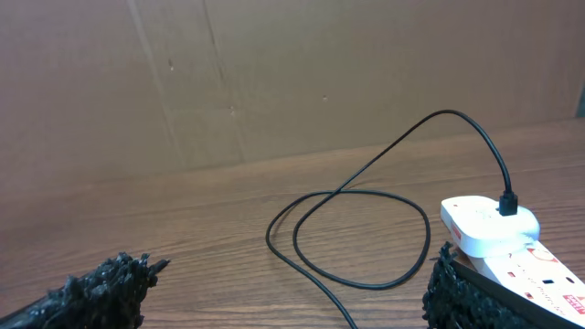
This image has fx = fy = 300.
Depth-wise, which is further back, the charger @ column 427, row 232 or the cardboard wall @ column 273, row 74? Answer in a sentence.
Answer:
Between the cardboard wall @ column 273, row 74 and the charger @ column 427, row 232, the one that lies farther from the camera is the cardboard wall.
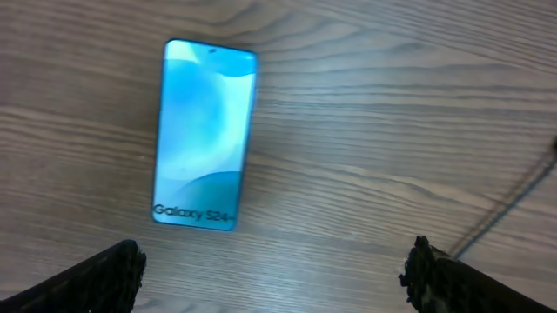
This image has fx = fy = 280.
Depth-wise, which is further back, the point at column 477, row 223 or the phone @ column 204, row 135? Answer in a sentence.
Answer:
Between the phone @ column 204, row 135 and the point at column 477, row 223, the one that lies farther from the camera is the point at column 477, row 223.
